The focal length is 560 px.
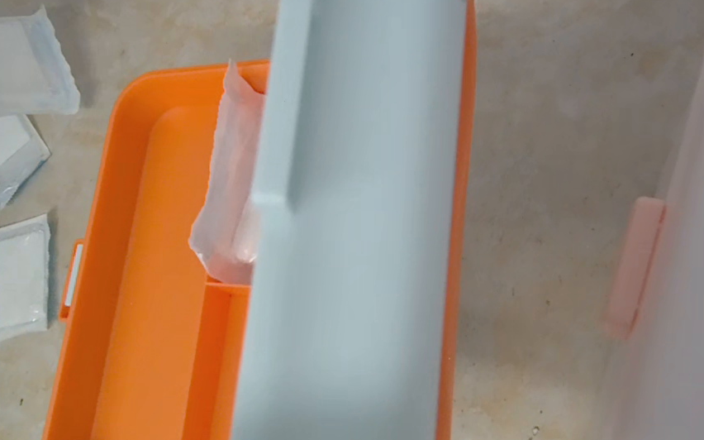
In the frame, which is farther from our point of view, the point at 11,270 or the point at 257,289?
the point at 11,270

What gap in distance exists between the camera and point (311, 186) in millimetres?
88

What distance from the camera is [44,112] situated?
0.497 metres

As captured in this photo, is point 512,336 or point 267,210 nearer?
point 267,210

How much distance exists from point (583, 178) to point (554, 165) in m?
0.019

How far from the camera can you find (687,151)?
0.197 metres

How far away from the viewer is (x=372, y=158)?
89mm

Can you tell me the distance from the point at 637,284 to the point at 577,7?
23.2 cm

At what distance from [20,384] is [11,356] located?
0.083 ft

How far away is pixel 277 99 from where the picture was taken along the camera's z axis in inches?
3.57

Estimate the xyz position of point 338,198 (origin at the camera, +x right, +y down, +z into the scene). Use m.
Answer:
(-0.002, -0.003, 0.088)

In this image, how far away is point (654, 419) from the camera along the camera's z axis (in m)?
0.164

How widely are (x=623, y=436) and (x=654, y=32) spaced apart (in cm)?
26.1

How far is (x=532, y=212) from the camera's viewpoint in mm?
343

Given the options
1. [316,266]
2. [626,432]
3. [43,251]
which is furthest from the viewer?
[43,251]

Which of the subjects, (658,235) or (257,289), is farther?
(658,235)

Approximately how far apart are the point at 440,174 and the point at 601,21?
0.323 metres

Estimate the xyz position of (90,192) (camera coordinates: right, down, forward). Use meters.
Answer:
(-0.226, -0.021, 0.475)

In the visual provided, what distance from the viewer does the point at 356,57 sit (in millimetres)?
92

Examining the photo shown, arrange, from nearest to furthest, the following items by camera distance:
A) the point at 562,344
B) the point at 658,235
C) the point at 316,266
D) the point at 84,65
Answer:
the point at 316,266
the point at 658,235
the point at 562,344
the point at 84,65

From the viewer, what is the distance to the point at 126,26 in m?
0.509

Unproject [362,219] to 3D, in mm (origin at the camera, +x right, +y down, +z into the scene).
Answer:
(1, 0, 87)

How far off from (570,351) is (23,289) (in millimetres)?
429
